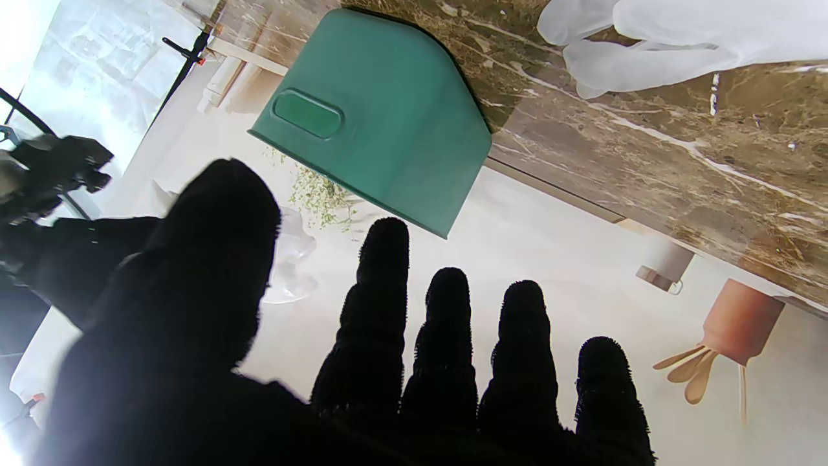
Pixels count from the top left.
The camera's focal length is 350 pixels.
Of the two, the glove and the container, which one is farther back? The container.
Edge to edge, how wide is the container, in millimeters? 147 millimeters.
From the image, estimate how long the container really is. (Unit: millimeters) 243 millimeters.
How much is the distance from the container at (381, 123) to the glove at (653, 40), in millimeters? 185 millimeters.
